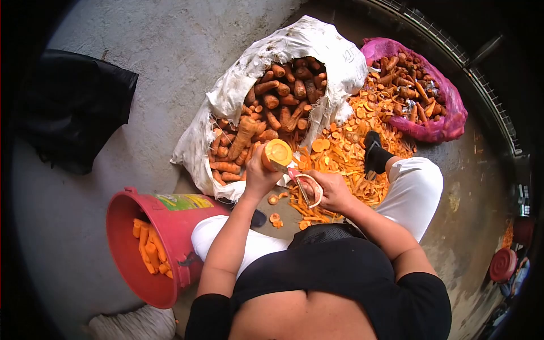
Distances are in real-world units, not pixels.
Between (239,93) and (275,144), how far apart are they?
45.9 cm

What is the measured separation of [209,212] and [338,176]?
0.568 metres

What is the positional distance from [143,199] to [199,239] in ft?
0.779

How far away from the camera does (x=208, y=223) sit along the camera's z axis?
0.414 meters

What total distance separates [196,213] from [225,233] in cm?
31.4

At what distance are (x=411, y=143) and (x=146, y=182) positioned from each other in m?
1.424

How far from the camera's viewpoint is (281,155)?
33.9cm

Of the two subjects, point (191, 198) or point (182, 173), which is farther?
point (182, 173)

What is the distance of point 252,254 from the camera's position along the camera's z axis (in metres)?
0.413

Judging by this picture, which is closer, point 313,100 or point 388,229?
point 388,229

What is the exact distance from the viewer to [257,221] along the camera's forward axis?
2.765 feet

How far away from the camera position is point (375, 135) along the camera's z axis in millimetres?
709

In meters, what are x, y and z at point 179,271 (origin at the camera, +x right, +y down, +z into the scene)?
(-0.271, 0.254, 0.367)

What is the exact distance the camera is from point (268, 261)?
0.293 meters

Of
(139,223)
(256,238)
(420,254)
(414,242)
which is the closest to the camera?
(420,254)

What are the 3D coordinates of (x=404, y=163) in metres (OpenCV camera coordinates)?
(0.340, -0.040, 0.375)

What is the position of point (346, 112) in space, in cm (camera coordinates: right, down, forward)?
(30.0, -29.0, 68.4)

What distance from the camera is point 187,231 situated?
495 mm

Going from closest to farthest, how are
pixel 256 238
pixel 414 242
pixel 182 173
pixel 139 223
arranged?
pixel 414 242 → pixel 256 238 → pixel 139 223 → pixel 182 173

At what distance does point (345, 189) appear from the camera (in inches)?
13.22

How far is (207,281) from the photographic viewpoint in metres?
0.291

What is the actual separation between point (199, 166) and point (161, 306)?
647mm

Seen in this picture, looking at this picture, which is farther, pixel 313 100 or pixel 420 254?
pixel 313 100
